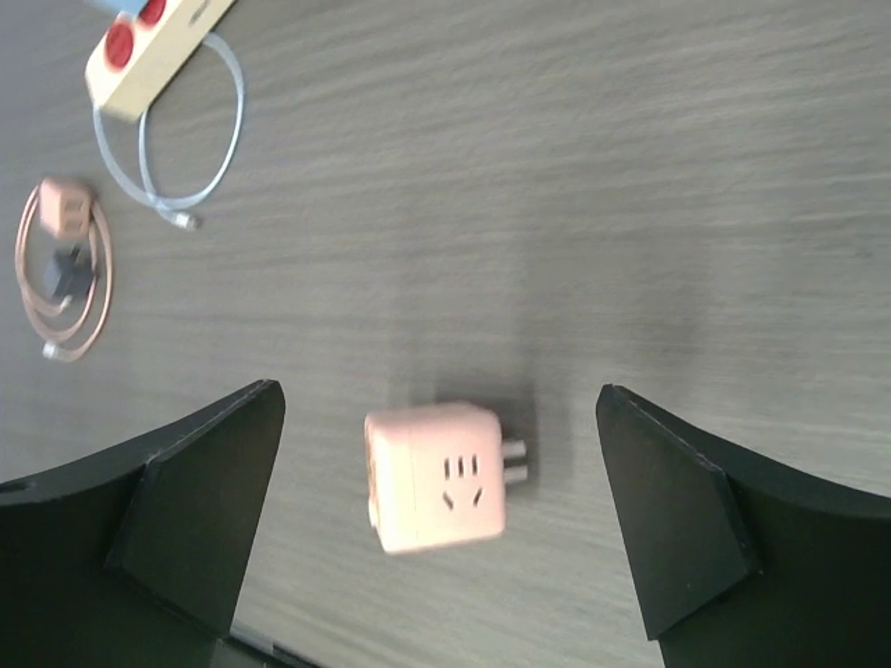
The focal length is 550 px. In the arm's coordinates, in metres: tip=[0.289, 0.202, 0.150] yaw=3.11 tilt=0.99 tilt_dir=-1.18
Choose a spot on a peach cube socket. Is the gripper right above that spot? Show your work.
Peach cube socket: at (435, 455)
Going straight down, the gripper lands at: (587, 370)
Error right in the picture ≈ -0.049 m
Error up in the picture ≈ -0.036 m
Picture right, in the arm's axes = (cos(yaw), sin(yaw)) = (cos(3.11), sin(3.11)) = (-1.000, 0.032)
Picture up, in the arm's axes = (-sin(yaw), cos(yaw)) = (-0.032, -1.000)
Move = error right * picture right + error up * picture up = -0.049 * (-1.000, 0.032) + (-0.036) * (-0.032, -1.000) = (0.050, 0.034) m
Target = tip + move = (0.289, 0.202) + (0.050, 0.034) = (0.339, 0.236) m
Distance to move = sqrt(0.050^2 + 0.034^2) = 0.060 m
Lined up (within 0.02 m)? 0.060 >= 0.02, so no
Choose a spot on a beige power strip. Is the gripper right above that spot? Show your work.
Beige power strip: at (141, 54)
Going straight down, the gripper lands at: (587, 370)
Error right in the picture ≈ -0.308 m
Error up in the picture ≈ 0.212 m
Picture right, in the arm's axes = (cos(yaw), sin(yaw)) = (cos(3.11), sin(3.11)) = (-1.000, 0.032)
Picture up, in the arm's axes = (-sin(yaw), cos(yaw)) = (-0.032, -1.000)
Move = error right * picture right + error up * picture up = -0.308 * (-1.000, 0.032) + 0.212 * (-0.032, -1.000) = (0.301, -0.222) m
Target = tip + move = (0.289, 0.202) + (0.301, -0.222) = (0.590, -0.020) m
Distance to move = sqrt(0.301^2 + (-0.222)^2) = 0.374 m
Lined up (within 0.02 m)? 0.374 >= 0.02, so no
